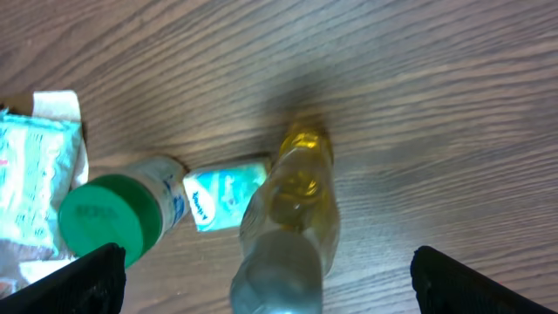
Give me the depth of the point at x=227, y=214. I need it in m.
Roughly 0.237 meters

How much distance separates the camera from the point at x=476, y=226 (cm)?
Roughly 23.6 centimeters

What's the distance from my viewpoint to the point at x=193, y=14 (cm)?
Roughly 22.7 centimeters

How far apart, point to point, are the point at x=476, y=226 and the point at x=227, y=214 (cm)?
Roughly 20.9 centimeters

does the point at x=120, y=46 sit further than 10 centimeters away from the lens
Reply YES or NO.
YES

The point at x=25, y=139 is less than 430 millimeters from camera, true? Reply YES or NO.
YES

